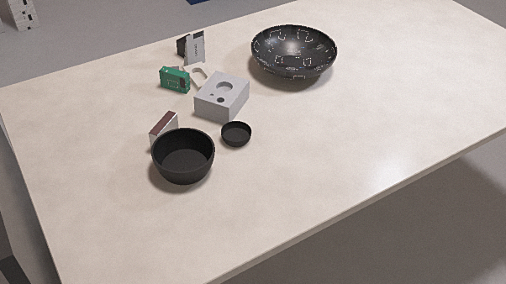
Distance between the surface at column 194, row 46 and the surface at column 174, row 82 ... 12.8 centimetres
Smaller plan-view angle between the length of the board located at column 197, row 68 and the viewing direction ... 32°
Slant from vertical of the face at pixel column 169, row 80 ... 0°
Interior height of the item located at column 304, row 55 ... 6.0 centimetres
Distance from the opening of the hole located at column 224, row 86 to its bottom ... 1.5 centimetres
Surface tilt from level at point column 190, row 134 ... 81°
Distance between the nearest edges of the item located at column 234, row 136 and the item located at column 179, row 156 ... 4.5 centimetres
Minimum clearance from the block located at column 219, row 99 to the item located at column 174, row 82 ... 5.8 centimetres
